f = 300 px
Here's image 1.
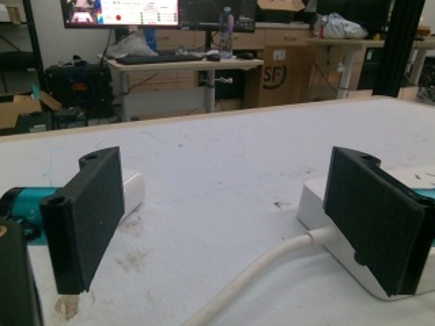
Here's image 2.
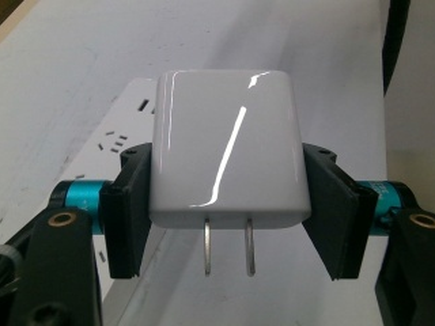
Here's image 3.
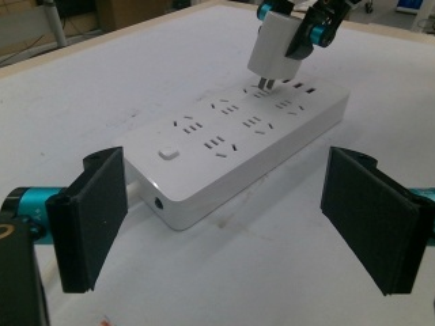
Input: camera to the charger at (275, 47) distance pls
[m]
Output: approx. 0.25 m
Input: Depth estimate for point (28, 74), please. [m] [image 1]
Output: approx. 2.76 m
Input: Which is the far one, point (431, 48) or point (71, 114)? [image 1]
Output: point (431, 48)
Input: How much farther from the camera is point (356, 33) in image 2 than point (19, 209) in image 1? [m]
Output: 0.21 m
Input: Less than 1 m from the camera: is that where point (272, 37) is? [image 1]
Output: nope
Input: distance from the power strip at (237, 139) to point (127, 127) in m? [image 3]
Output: approx. 0.12 m
